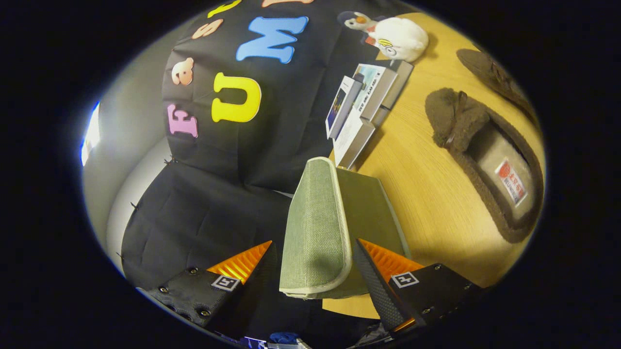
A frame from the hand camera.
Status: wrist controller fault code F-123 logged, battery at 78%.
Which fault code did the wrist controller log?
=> The wrist controller logged fault code F-123.
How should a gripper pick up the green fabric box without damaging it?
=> Grip it gently on opposite sides so the fabric isn't crushed.
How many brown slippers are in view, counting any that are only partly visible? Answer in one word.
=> Two
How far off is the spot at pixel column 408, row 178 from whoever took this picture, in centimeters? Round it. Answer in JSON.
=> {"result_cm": 25}
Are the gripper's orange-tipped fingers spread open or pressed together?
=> The fingers are spread open.
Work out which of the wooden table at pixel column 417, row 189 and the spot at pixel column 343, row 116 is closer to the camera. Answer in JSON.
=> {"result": "wooden table at pixel column 417, row 189"}
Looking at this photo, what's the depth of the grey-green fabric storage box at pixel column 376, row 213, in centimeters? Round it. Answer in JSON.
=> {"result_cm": 25}
